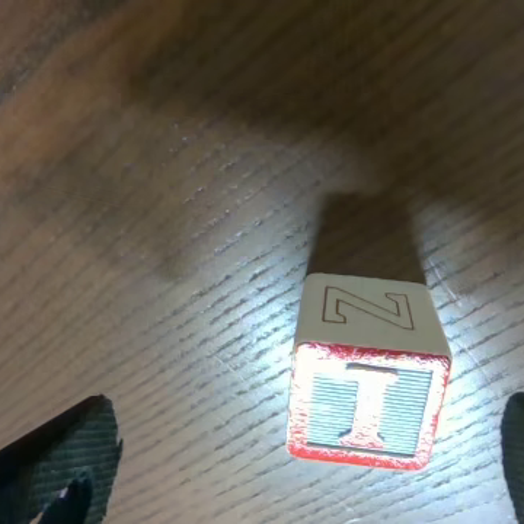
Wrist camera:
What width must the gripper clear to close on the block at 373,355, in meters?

The real width of the block at 373,355 is roughly 0.029m.

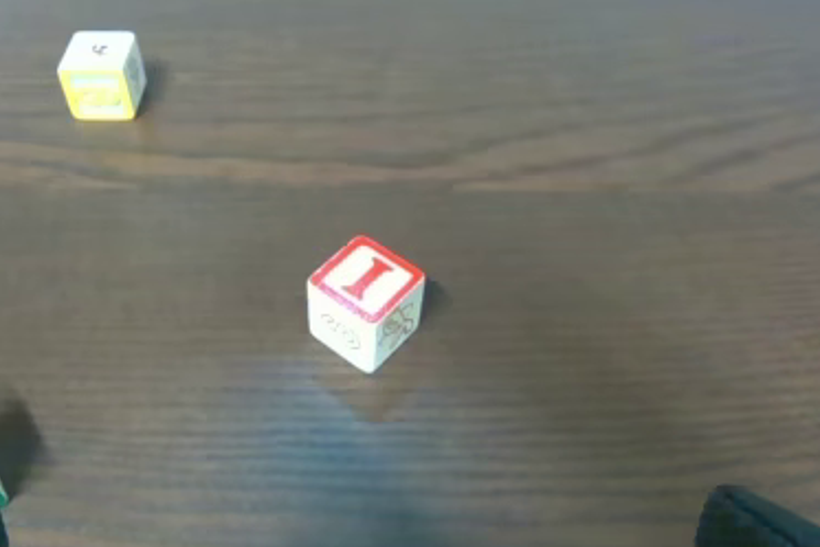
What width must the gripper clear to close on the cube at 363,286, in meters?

The real width of the cube at 363,286 is roughly 0.040m.

